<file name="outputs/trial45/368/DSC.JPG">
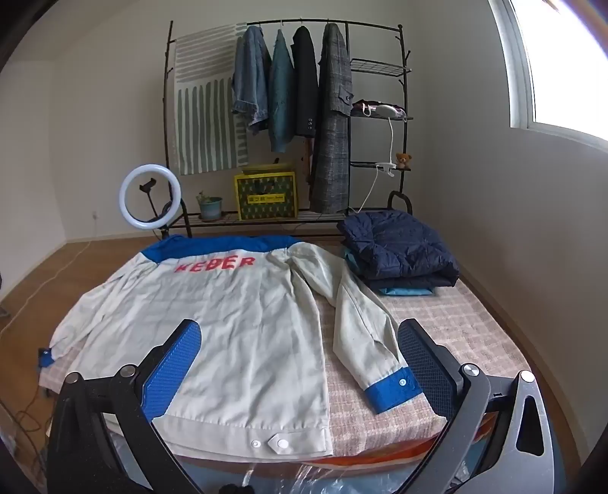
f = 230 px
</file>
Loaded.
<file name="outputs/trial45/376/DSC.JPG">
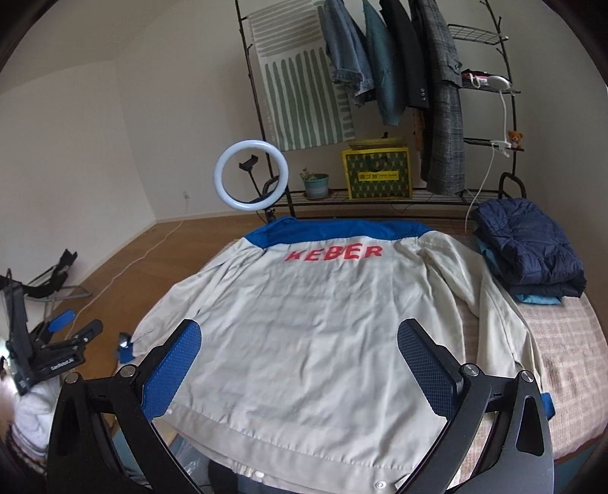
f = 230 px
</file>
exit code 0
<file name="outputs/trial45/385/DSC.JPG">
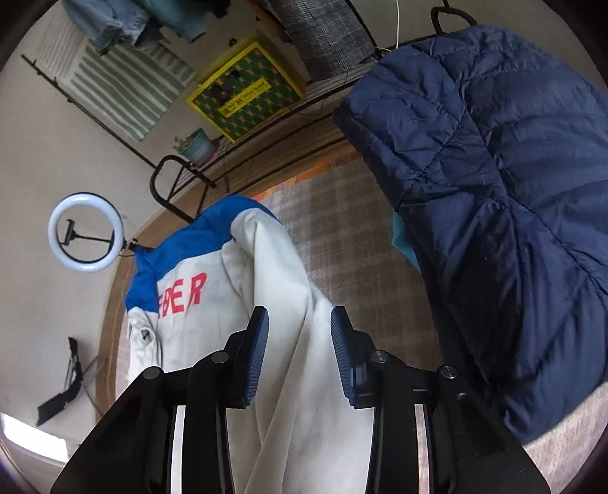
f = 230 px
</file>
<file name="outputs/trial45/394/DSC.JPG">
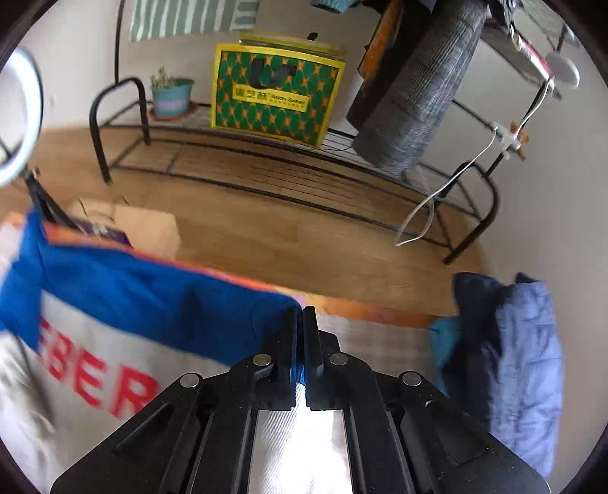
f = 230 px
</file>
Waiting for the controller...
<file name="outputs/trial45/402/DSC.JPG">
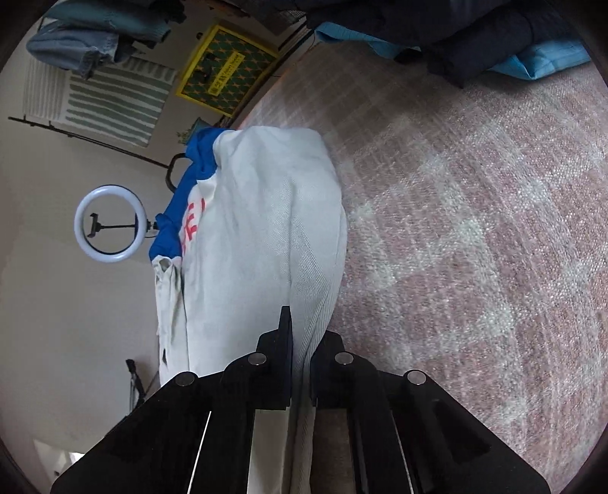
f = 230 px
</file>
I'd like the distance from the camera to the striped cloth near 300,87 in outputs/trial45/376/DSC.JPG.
Roughly 94.8 cm
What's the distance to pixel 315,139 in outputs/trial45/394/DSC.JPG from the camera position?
Roughly 57.2 cm
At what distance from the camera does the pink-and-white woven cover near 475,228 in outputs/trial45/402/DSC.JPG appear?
Roughly 7.1 cm
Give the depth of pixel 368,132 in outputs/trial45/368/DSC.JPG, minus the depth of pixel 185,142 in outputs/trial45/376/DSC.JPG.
-48.6 cm
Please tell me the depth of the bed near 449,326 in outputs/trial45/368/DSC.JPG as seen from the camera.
Roughly 41.7 cm
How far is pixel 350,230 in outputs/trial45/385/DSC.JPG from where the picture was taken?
Roughly 20.3 cm
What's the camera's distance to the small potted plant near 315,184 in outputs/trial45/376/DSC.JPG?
Roughly 120.2 cm
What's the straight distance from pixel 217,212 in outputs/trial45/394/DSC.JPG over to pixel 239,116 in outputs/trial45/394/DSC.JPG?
Roughly 31.1 cm
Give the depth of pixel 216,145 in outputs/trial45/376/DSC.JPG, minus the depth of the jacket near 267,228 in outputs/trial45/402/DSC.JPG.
158.6 cm
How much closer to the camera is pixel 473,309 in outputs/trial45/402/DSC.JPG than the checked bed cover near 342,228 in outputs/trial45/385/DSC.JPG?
14.3 cm
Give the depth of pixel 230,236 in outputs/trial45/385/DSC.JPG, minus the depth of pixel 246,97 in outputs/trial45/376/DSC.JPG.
-115.5 cm
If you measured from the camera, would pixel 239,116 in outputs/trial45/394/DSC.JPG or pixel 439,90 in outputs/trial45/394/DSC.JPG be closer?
Pixel 439,90 in outputs/trial45/394/DSC.JPG
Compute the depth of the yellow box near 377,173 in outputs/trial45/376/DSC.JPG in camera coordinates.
Roughly 101.1 cm
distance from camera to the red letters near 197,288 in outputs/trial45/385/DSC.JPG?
Roughly 27.5 cm
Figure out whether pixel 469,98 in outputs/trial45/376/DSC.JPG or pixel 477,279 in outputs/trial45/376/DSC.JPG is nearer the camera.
Pixel 477,279 in outputs/trial45/376/DSC.JPG
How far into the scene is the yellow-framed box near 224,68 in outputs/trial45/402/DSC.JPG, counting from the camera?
Roughly 58.2 cm
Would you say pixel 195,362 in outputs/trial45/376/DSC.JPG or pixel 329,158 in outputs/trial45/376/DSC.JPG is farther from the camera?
Pixel 329,158 in outputs/trial45/376/DSC.JPG
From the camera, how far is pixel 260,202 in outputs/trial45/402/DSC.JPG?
Roughly 15.3 cm
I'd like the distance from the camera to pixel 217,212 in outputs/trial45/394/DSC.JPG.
Roughly 70.8 cm
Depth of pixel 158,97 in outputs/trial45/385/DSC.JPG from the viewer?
Roughly 61.2 cm
